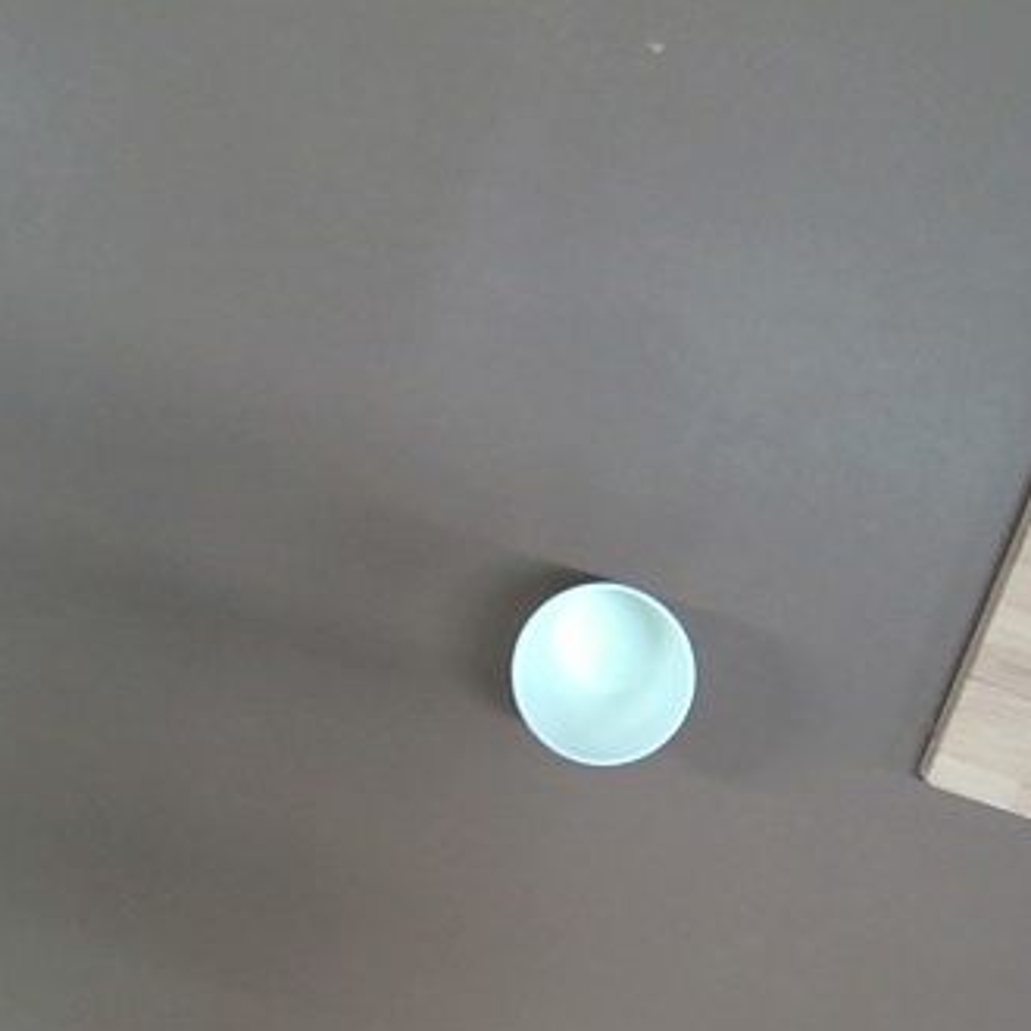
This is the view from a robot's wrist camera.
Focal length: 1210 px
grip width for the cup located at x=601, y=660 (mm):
85
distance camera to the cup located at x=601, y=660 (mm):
578
